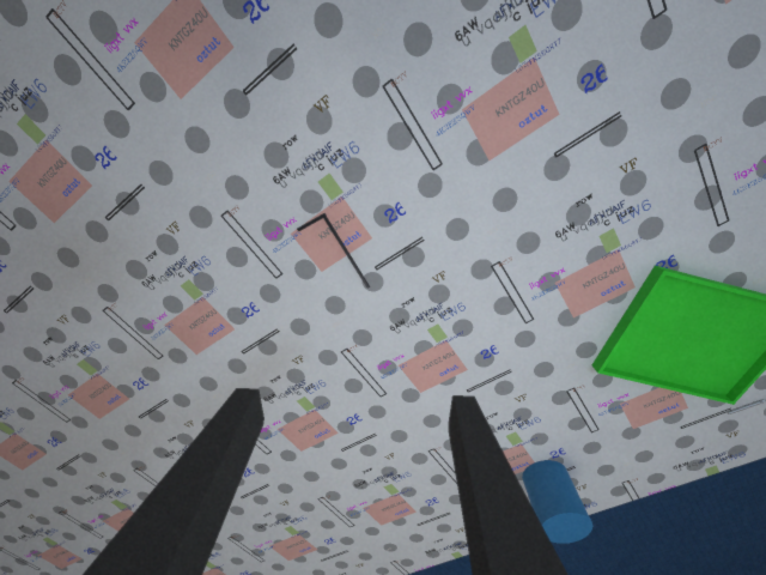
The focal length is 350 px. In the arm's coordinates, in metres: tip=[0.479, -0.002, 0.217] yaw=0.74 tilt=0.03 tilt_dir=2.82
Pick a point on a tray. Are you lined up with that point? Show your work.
Tray: at (689, 337)
Going straight down, the gripper lands at: (380, 243)
Error right in the picture: about 0.267 m
Error up in the picture: about -0.074 m
Picture right, in the arm's axes = (cos(yaw), sin(yaw)) = (cos(0.74), sin(0.74)) = (0.738, 0.674)
Picture up, in the arm's axes = (-sin(yaw), cos(yaw)) = (-0.674, 0.738)
Move = error right * picture right + error up * picture up = 0.267 * (0.738, 0.674) + (-0.074) * (-0.674, 0.738) = (0.247, 0.125) m
Goal = tip + move = (0.479, -0.002) + (0.247, 0.125) = (0.726, 0.123) m
Distance to move = sqrt(0.247^2 + 0.125^2) = 0.277 m
Lined up (within 0.02 m)? 0.277 >= 0.02, so no
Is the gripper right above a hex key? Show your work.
Hex key: at (339, 240)
Going straight down, the gripper lands at: (380, 243)
Error right in the picture: about -0.032 m
Error up in the picture: about 0.002 m
Picture right, in the arm's axes = (cos(yaw), sin(yaw)) = (cos(0.74), sin(0.74)) = (0.738, 0.674)
Picture up, in the arm's axes = (-sin(yaw), cos(yaw)) = (-0.674, 0.738)
Move = error right * picture right + error up * picture up = -0.032 * (0.738, 0.674) + 0.002 * (-0.674, 0.738) = (-0.025, -0.020) m
Goal = tip + move = (0.479, -0.002) + (-0.025, -0.020) = (0.454, -0.022) m
Distance to move = sqrt((-0.025)^2 + (-0.020)^2) = 0.032 m
Lined up (within 0.02 m)? 0.032 >= 0.02, so no
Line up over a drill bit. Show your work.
Drill bit: at (746, 406)
Going straight down, the gripper lands at: (380, 243)
Error right in the picture: about 0.348 m
Error up in the picture: about -0.148 m
Picture right, in the arm's axes = (cos(yaw), sin(yaw)) = (cos(0.74), sin(0.74)) = (0.738, 0.674)
Picture up, in the arm's axes = (-sin(yaw), cos(yaw)) = (-0.674, 0.738)
Move = error right * picture right + error up * picture up = 0.348 * (0.738, 0.674) + (-0.148) * (-0.674, 0.738) = (0.357, 0.125) m
Goal = tip + move = (0.479, -0.002) + (0.357, 0.125) = (0.836, 0.123) m
Distance to move = sqrt(0.357^2 + 0.125^2) = 0.378 m
Lined up to begin with (within 0.02 m)? 0.378 >= 0.02, so no
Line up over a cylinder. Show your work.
Cylinder: at (557, 502)
Going straight down, the gripper lands at: (380, 243)
Error right in the picture: about 0.176 m
Error up in the picture: about -0.238 m
Picture right, in the arm's axes = (cos(yaw), sin(yaw)) = (cos(0.74), sin(0.74)) = (0.738, 0.674)
Picture up, in the arm's axes = (-sin(yaw), cos(yaw)) = (-0.674, 0.738)
Move = error right * picture right + error up * picture up = 0.176 * (0.738, 0.674) + (-0.238) * (-0.674, 0.738) = (0.290, -0.057) m
Goal = tip + move = (0.479, -0.002) + (0.290, -0.057) = (0.769, -0.059) m
Distance to move = sqrt(0.290^2 + (-0.057)^2) = 0.296 m
Lined up to begin with (within 0.02 m)? 0.296 >= 0.02, so no
